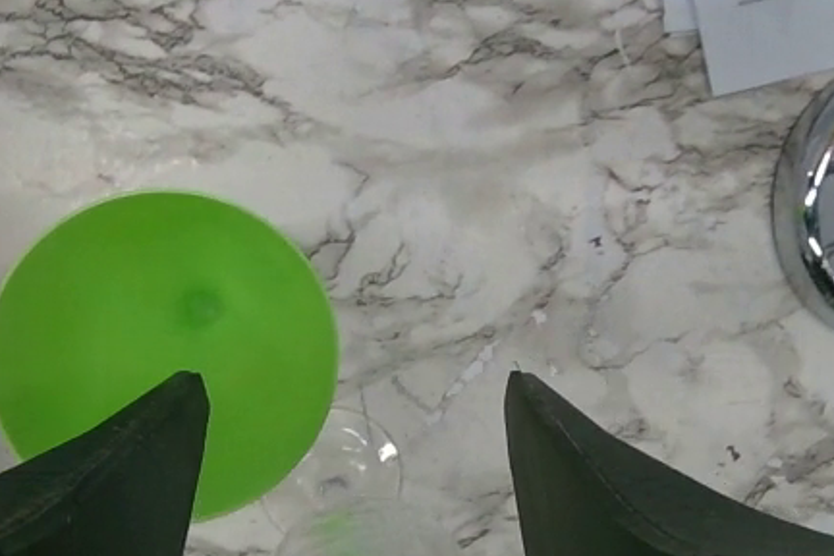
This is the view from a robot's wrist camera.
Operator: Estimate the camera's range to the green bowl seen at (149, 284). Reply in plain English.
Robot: Somewhere near 191 millimeters.
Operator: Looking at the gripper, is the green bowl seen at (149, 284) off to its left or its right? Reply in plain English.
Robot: Hmm, left.
